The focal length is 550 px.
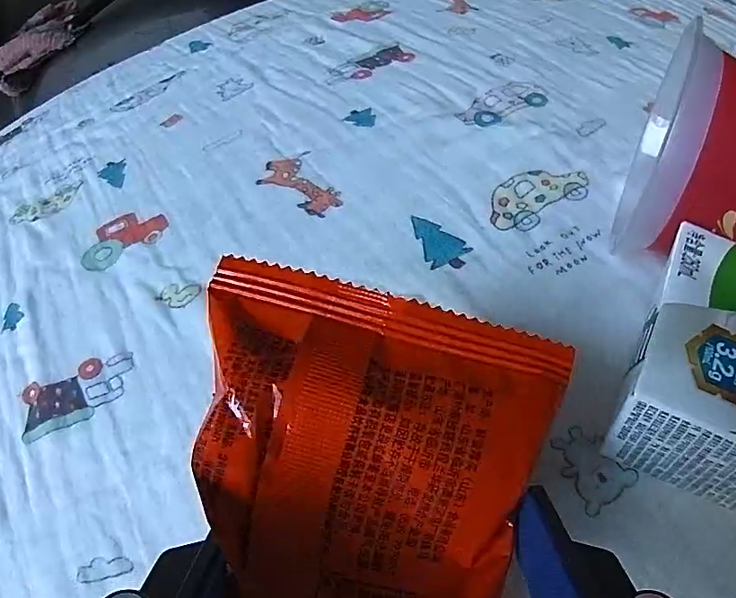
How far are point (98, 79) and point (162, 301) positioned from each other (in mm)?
278

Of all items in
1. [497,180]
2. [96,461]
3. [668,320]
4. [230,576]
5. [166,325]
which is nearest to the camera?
[230,576]

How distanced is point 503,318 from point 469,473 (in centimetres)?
9.1

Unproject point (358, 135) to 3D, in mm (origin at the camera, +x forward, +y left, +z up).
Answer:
(263, 5, 80)

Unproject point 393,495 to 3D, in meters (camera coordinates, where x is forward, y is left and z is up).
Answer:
(0.101, -0.005, -0.037)

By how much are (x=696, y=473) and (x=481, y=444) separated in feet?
0.235

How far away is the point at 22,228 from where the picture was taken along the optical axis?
0.891 feet

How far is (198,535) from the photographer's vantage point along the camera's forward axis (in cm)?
15.2

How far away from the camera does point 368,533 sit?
0.099 m

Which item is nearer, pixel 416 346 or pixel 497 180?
pixel 416 346

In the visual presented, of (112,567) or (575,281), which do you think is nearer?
(112,567)

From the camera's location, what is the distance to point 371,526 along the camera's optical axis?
0.327ft

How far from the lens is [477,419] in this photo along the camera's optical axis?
0.344 ft

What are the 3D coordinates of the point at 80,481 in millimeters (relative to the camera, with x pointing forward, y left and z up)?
(169, 102, -62)

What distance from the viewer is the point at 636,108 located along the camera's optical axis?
255 millimetres

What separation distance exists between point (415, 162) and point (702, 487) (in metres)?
0.176

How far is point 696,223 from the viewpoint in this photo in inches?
5.67

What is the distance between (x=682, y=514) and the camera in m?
0.133

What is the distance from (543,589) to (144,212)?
0.239m

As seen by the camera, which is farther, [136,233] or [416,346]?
[136,233]

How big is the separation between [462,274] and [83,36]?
554 mm

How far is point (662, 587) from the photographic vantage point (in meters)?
0.122

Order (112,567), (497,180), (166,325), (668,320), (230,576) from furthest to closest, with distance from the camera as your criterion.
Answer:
(497,180)
(166,325)
(112,567)
(668,320)
(230,576)
